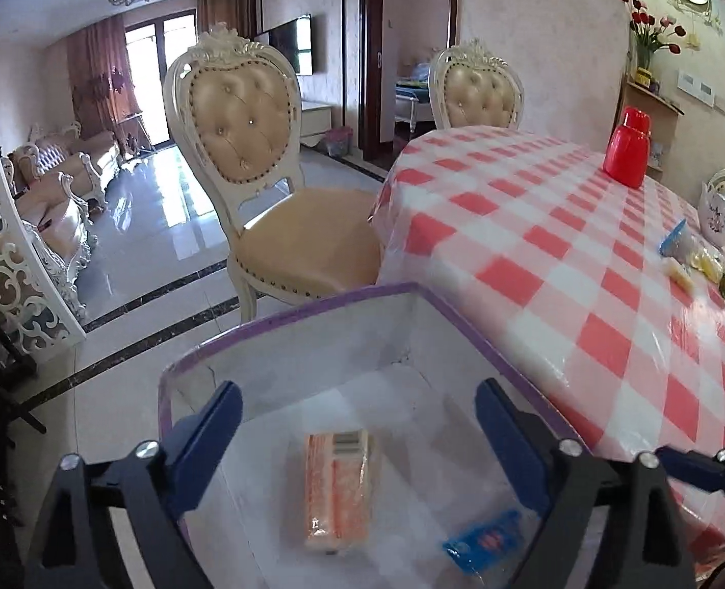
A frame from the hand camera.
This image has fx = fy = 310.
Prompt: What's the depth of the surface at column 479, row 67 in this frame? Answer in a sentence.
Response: I'd estimate 111.2 centimeters.

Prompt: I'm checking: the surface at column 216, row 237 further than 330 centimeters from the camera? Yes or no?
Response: No.

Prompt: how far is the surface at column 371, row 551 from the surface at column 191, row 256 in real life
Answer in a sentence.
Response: It comes to 184.0 centimeters.

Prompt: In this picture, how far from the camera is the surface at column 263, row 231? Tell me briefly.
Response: Estimated at 87.7 centimeters.

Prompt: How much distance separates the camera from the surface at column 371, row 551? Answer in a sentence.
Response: Its depth is about 20.3 centimeters.

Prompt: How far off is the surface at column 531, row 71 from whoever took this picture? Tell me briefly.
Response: Roughly 116.7 centimeters.

